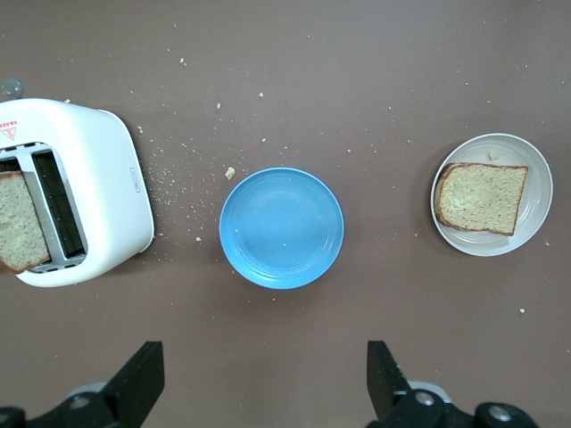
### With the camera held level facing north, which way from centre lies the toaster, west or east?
west

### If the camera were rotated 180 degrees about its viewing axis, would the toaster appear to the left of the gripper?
no

